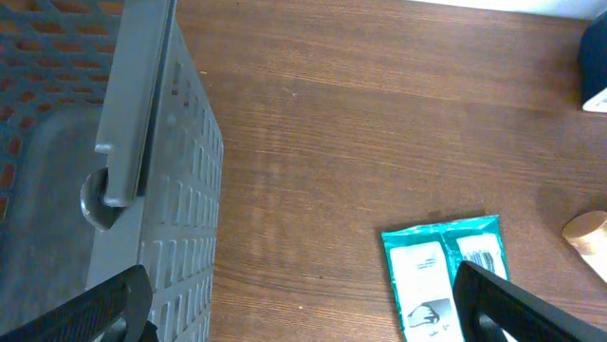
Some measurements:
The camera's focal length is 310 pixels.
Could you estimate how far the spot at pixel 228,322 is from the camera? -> approximately 0.356 m
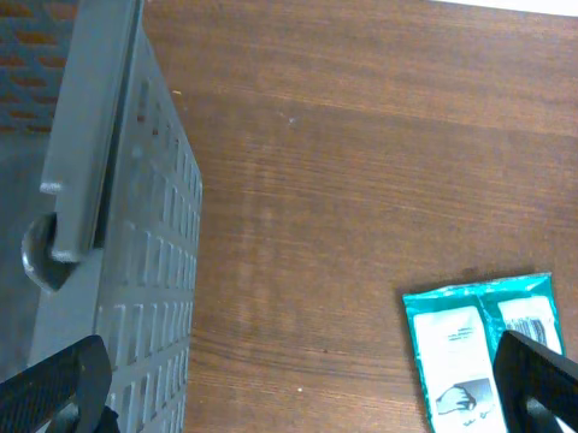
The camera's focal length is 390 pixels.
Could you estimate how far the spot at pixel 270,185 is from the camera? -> approximately 0.404 m
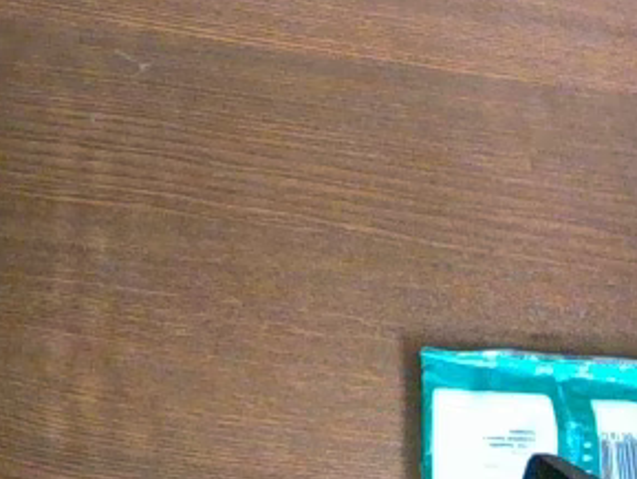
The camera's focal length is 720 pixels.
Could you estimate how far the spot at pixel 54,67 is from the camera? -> approximately 0.394 m
